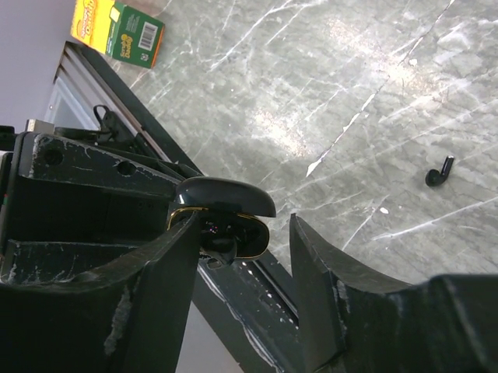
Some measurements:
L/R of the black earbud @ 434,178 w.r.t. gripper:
right
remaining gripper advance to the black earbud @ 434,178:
9.7cm
